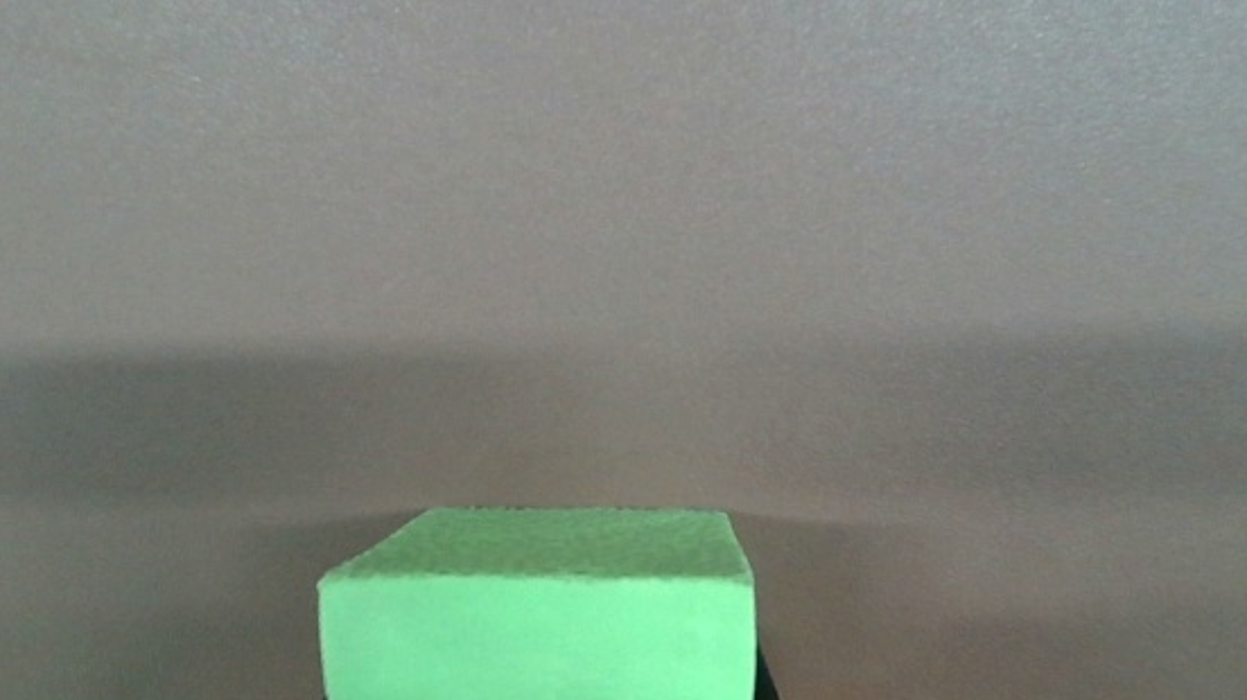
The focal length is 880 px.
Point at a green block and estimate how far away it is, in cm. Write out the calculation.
Location: (541, 669)
Opposite edges: (328, 696), (751, 696)
Size in the image = 751 - 328 = 423 px
Real size ≈ 5.8 cm
Distance = focal length * real size / size in the image = 880 * 5.8 / 423 = 12.1 cm
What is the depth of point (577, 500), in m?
0.18
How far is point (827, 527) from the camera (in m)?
0.18
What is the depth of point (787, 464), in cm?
17.9
